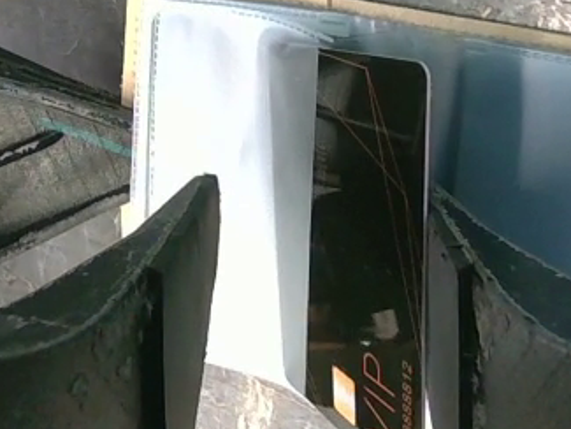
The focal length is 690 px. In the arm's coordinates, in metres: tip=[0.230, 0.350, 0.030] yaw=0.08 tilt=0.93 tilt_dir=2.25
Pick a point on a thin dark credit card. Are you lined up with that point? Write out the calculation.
Thin dark credit card: at (371, 101)
Spot straight below the gripper: (317, 192)
Error right in the image ≈ 0.016 m
Error up in the image ≈ 0.022 m
Image right, in the arm's axes = (cos(yaw), sin(yaw)) = (cos(0.08), sin(0.08)) = (0.997, 0.080)
Image up, in the arm's axes = (-sin(yaw), cos(yaw)) = (-0.080, 0.997)
Move = error right · image right + error up · image up = 0.016 · (0.997, 0.080) + 0.022 · (-0.080, 0.997) = (0.014, 0.023) m
Goal = tip + move = (0.230, 0.350) + (0.014, 0.023) = (0.244, 0.373) m
Distance to move = √(0.014² + 0.023²) = 0.027 m
Lined up (within 0.02 m)? 0.027 ≥ 0.02, so no
